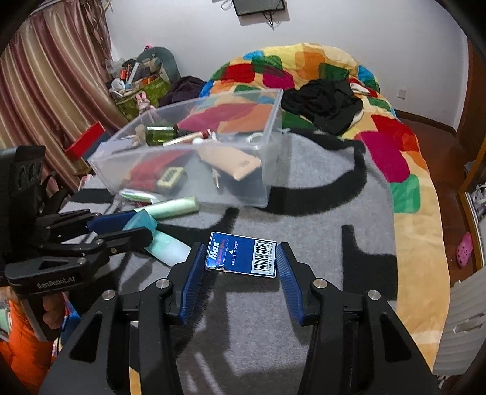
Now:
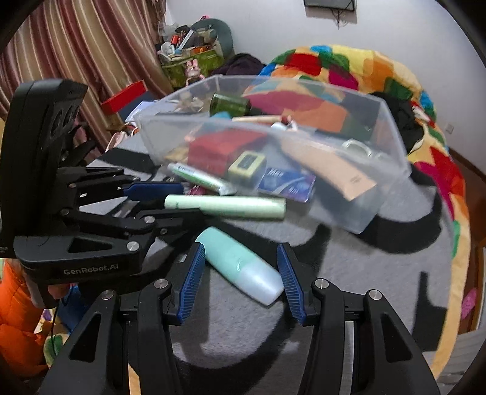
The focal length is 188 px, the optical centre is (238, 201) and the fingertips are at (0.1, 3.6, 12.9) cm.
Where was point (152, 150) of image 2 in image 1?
[108, 184]
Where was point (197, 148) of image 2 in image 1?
[136, 174]
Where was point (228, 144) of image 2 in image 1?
[157, 165]
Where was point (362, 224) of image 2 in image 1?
[265, 198]
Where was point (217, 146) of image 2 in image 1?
[150, 169]
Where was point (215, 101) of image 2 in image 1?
[150, 132]
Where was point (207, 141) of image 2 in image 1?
[143, 167]
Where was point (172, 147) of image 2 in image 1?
[121, 178]
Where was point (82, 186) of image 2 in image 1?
[55, 227]
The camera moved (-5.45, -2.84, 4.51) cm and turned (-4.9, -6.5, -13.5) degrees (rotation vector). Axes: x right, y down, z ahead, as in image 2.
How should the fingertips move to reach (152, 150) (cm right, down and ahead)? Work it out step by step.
Same point in image 1: (108, 184)
Lens distortion: too large to triangulate
Depth ≈ 20.6 cm
Right of the camera ≈ -10.6 cm
Down from the camera ≈ -6.2 cm
From the fingertips = (right, down, depth) − fingertips = (-10.6, -6.2, 20.6) − (0.1, 3.6, 12.9) = (-10.7, -9.8, 7.7) cm
Is that point where the fingertips would close? no
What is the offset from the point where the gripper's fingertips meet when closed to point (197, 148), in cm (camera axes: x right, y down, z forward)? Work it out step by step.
Same point in image 1: (136, 174)
Lens distortion: too large to triangulate
Depth ≈ 16.2 cm
Right of the camera ≈ -3.7 cm
Down from the camera ≈ -4.8 cm
From the fingertips = (right, down, depth) − fingertips = (-3.7, -4.8, 16.2) − (0.1, 3.6, 12.9) = (-3.8, -8.4, 3.3) cm
Is that point where the fingertips would close? no
